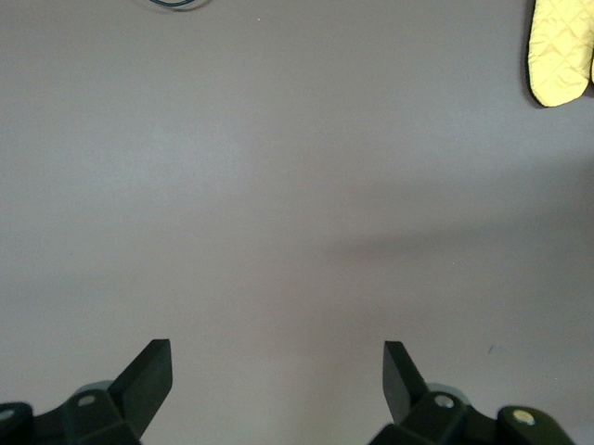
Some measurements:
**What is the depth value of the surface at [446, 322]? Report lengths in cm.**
63.6 cm

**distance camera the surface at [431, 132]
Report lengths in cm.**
58.5 cm

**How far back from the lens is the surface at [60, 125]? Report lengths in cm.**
57.2 cm

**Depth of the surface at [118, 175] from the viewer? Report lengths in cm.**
58.5 cm

